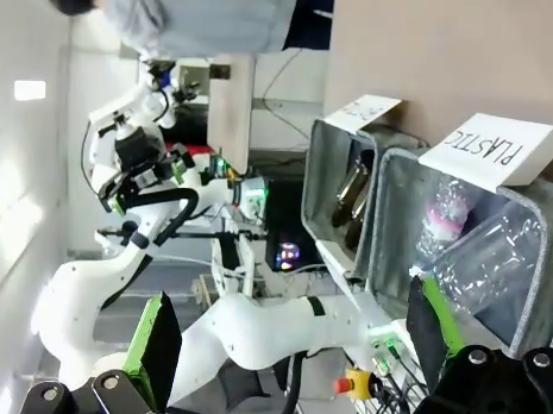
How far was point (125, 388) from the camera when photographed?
94mm

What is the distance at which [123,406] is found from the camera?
0.290ft

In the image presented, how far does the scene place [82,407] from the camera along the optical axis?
0.301 feet

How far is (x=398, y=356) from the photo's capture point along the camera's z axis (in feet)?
2.400

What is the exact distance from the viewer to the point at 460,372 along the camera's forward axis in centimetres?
9.2
